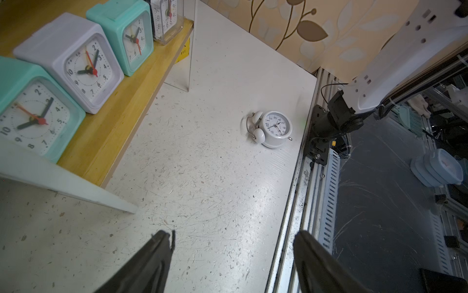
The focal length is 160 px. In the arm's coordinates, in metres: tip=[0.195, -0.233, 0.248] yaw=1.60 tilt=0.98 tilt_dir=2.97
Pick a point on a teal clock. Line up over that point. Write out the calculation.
Teal clock: pixel (122, 16)
Going straight down, the gripper lands at: (196, 238)
Gap right in the image ≈ -0.111 m
Gap up in the image ≈ 0.184 m
Image right, in the arm's axes = (cos(yaw), sin(yaw)) = (cos(1.60), sin(1.60)) = (-0.029, 1.000)
Image up, in the arm's axes = (-sin(yaw), cos(yaw)) = (-1.000, -0.029)
Move = gap right * image right + gap up * image up = -0.111 * (-0.029, 1.000) + 0.184 * (-1.000, -0.029) = (-0.181, -0.116) m
Target = tip + move = (0.195, -0.233) + (-0.181, -0.116) = (0.014, -0.349) m
Distance to move = sqrt((-0.181)^2 + (-0.116)^2) = 0.215 m
Lined up to begin with (within 0.02 m)? 0.215 >= 0.02, so no
